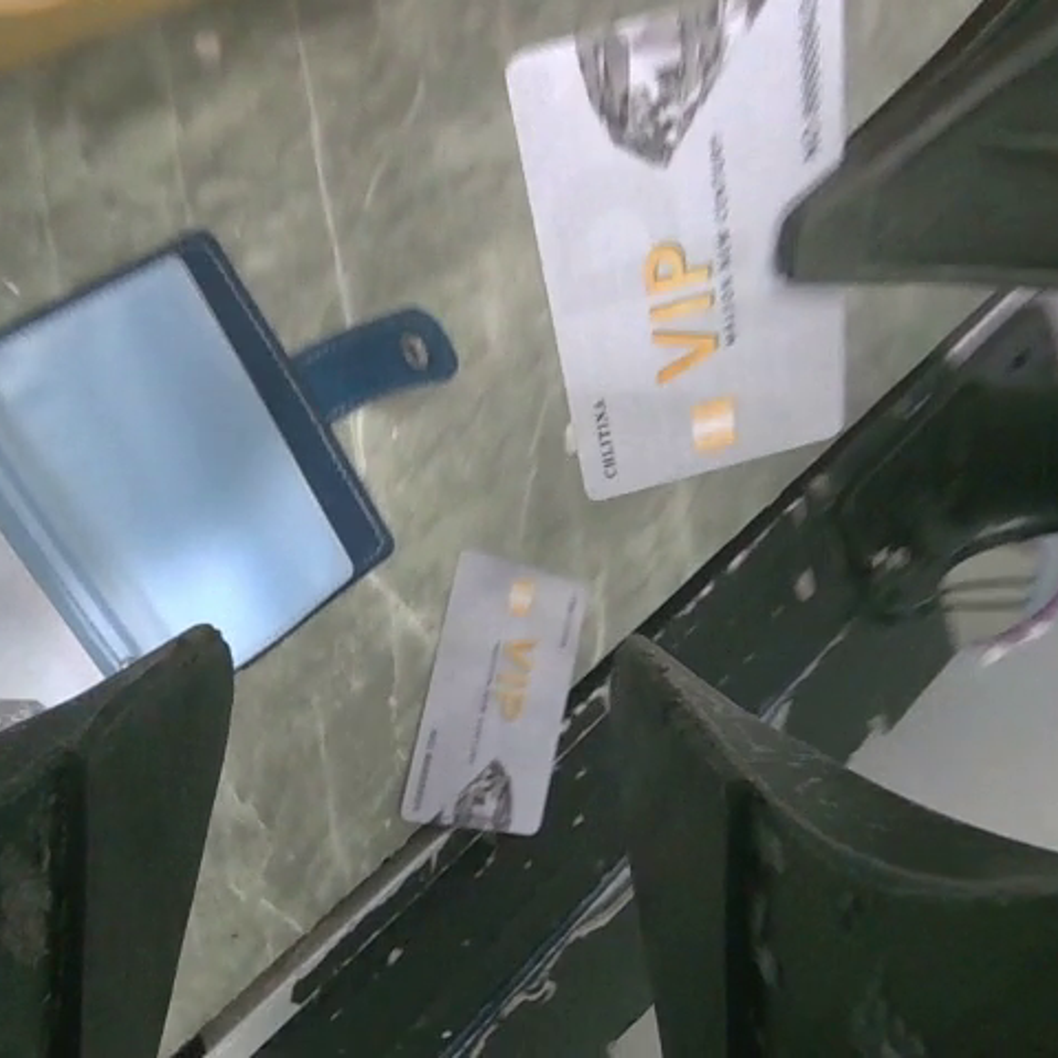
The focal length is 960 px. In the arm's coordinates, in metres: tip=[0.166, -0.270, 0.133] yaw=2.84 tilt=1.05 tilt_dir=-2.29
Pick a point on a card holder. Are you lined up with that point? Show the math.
Card holder: pixel (87, 494)
Going straight down, the gripper lands at: (170, 609)
Error right in the picture ≈ -0.024 m
Error up in the picture ≈ 0.028 m
Picture right, in the arm's axes = (cos(yaw), sin(yaw)) = (cos(2.84), sin(2.84)) = (-0.955, 0.297)
Picture up, in the arm's axes = (-sin(yaw), cos(yaw)) = (-0.297, -0.955)
Move = error right * picture right + error up * picture up = -0.024 * (-0.955, 0.297) + 0.028 * (-0.297, -0.955) = (0.015, -0.034) m
New position = tip + move = (0.166, -0.270) + (0.015, -0.034) = (0.181, -0.304) m
Length of the move = sqrt(0.015^2 + (-0.034)^2) = 0.037 m
Lined up (within 0.02 m)? 0.037 >= 0.02, so no
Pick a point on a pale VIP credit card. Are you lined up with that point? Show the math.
Pale VIP credit card: pixel (516, 607)
Going straight down, the gripper lands at: (170, 609)
Error right in the picture ≈ 0.114 m
Error up in the picture ≈ -0.001 m
Picture right, in the arm's axes = (cos(yaw), sin(yaw)) = (cos(2.84), sin(2.84)) = (-0.955, 0.297)
Picture up, in the arm's axes = (-sin(yaw), cos(yaw)) = (-0.297, -0.955)
Move = error right * picture right + error up * picture up = 0.114 * (-0.955, 0.297) + (-0.001) * (-0.297, -0.955) = (-0.109, 0.035) m
New position = tip + move = (0.166, -0.270) + (-0.109, 0.035) = (0.057, -0.235) m
Length of the move = sqrt((-0.109)^2 + 0.035^2) = 0.114 m
Lined up (within 0.02 m)? 0.114 >= 0.02, so no
